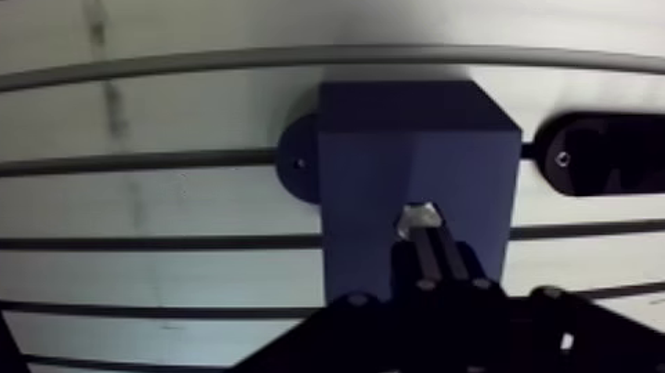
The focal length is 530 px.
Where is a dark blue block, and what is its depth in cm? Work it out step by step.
Location: (418, 138)
Endpoints: (319, 192), (514, 188)
Apparent span = √((514 − 319)² + (192 − 188)²) = 195 px
Physical span ≈ 7.4 cm
Depth = focal length × physical span ÷ apparent span = 530 × 7.4 ÷ 195 = 20.1 cm
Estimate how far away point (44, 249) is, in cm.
28.8
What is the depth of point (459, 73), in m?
0.24
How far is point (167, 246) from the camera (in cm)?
28.9
